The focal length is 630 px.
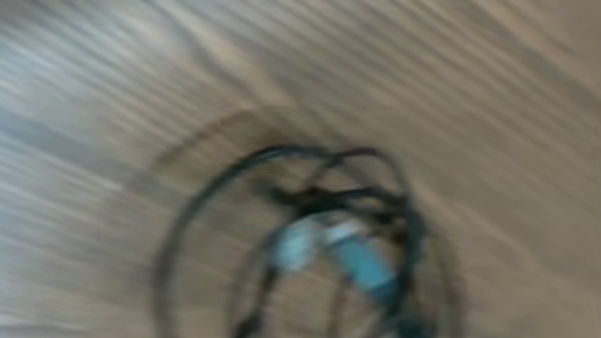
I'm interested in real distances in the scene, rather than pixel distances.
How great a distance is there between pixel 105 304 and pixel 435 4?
0.746 feet

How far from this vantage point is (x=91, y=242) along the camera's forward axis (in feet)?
0.989

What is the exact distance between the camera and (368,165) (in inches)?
13.97

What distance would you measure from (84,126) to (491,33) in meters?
0.221

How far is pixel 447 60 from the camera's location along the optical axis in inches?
13.59

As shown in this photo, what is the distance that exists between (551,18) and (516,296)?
232 millimetres

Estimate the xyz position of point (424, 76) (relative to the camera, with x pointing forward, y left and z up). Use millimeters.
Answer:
(343, -68, 50)

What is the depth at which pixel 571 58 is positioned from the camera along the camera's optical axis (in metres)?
0.389

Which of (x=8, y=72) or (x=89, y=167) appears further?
(x=89, y=167)

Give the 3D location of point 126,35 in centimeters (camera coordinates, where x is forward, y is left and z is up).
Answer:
(26.4, 7.0, 5.4)

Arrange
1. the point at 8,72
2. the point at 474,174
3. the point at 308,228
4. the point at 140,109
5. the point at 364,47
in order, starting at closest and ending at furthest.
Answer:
the point at 8,72 → the point at 140,109 → the point at 364,47 → the point at 308,228 → the point at 474,174

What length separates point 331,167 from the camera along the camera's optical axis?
13.54 inches

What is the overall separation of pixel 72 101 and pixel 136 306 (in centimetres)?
11.7

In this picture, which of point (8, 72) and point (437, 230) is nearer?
point (8, 72)

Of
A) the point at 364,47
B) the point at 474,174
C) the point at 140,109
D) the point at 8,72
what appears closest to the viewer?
the point at 8,72

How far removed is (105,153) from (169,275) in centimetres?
7.9

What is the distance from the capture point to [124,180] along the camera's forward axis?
29.4cm

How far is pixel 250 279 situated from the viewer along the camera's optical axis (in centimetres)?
35.6

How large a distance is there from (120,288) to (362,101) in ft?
0.514

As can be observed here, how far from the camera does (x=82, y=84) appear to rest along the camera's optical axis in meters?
0.266

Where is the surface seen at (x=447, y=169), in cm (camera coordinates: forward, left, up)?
(38.5, -9.1, 0.0)

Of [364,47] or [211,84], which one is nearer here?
[211,84]

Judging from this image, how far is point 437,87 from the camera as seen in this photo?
351 mm
